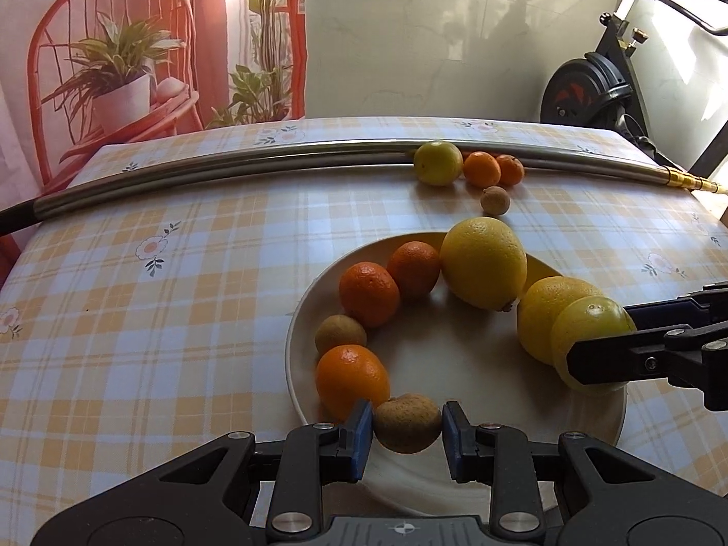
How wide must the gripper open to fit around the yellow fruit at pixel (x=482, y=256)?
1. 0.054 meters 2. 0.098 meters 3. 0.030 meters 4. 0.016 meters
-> 1
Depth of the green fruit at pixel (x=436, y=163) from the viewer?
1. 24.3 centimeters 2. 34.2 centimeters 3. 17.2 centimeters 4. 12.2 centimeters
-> 2
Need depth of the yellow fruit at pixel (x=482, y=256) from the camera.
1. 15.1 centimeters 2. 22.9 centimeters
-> 2
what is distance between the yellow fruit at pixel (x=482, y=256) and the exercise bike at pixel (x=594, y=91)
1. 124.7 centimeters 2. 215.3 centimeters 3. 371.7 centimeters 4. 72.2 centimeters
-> 1
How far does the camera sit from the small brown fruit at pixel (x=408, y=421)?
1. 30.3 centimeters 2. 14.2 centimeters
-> 2
